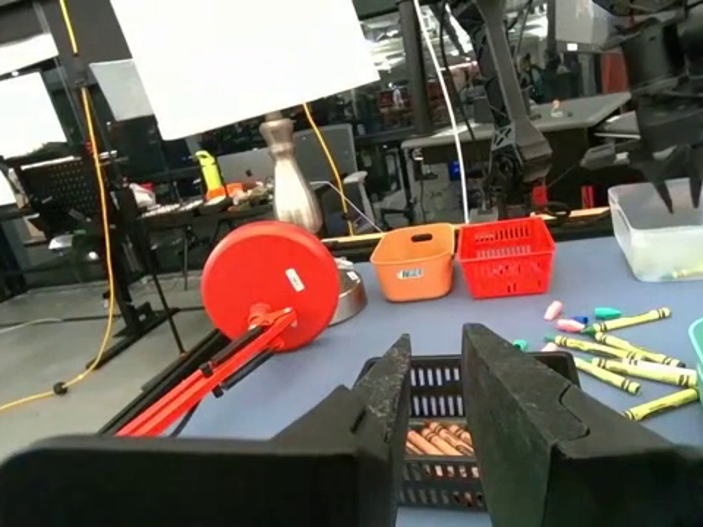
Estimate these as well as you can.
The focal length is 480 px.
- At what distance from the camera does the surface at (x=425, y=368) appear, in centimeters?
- 36.2 cm
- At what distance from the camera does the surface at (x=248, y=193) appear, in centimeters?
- 210.8 cm
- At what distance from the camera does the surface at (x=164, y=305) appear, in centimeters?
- 296.7 cm
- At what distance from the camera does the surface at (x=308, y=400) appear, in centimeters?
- 44.3 cm
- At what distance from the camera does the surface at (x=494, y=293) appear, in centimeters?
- 55.7 cm
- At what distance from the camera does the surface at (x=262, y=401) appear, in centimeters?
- 45.6 cm
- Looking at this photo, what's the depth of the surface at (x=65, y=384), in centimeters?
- 246.6 cm
